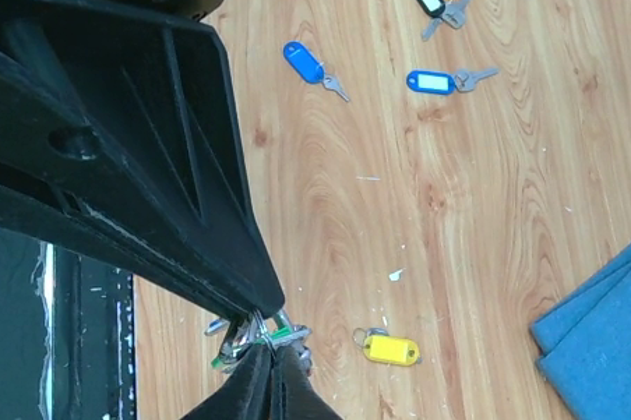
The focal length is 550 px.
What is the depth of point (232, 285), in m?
0.142
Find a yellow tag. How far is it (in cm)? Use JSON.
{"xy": [381, 348], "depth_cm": 46.1}
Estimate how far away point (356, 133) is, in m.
0.511
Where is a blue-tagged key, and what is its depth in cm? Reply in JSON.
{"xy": [422, 81], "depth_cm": 52.8}
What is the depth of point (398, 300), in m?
0.481
